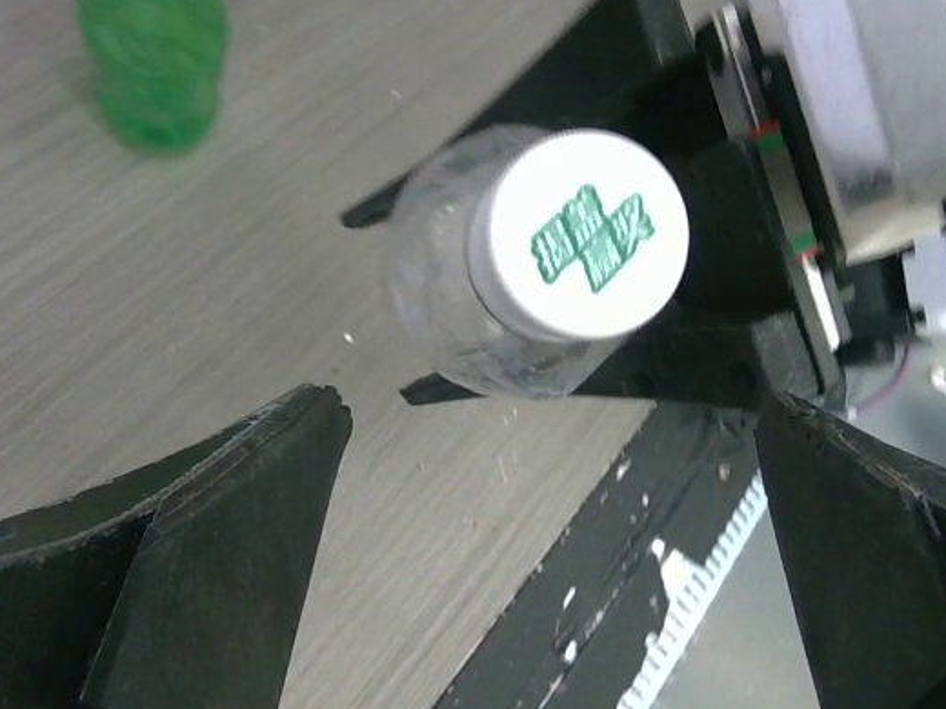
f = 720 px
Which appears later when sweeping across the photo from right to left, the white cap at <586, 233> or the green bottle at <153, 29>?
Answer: the green bottle
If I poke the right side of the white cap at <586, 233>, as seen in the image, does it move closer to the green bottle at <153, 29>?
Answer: yes
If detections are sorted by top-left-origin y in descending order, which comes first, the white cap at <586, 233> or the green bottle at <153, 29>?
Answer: the white cap
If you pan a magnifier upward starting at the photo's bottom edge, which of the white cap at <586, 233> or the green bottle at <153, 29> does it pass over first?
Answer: the white cap
